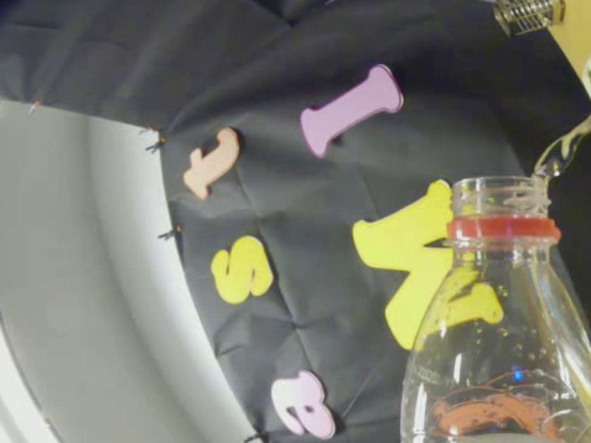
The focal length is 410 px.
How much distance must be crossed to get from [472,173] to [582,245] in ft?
0.937

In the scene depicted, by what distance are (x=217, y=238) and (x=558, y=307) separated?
1349 mm

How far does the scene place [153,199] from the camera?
5.870 feet

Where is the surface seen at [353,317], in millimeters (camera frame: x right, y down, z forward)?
(143, 278, 1006)

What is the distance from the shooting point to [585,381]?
7.1cm

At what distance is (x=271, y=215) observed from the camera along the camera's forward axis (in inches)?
47.14

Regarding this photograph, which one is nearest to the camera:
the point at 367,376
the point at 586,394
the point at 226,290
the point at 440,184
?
the point at 586,394

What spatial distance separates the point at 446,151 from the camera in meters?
0.824

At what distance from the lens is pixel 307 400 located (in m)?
1.147

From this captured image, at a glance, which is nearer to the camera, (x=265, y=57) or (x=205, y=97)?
(x=265, y=57)

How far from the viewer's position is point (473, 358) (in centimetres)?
8.1

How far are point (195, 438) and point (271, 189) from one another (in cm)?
162.7

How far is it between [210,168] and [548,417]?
1.413 m

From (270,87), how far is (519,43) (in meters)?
0.725

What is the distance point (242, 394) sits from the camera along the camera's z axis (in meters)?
1.371

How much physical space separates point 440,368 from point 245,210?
120.9cm

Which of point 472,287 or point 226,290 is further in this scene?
point 226,290

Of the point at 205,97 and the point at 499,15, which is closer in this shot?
the point at 499,15

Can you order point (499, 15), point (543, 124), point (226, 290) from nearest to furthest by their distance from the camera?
point (499, 15), point (543, 124), point (226, 290)

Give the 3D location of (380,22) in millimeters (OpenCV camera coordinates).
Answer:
(149, -612, 966)

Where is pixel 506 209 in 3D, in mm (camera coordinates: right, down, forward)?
(50, -4, 89)

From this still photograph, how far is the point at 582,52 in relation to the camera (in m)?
0.474

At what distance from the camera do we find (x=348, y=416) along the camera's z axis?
1.042m
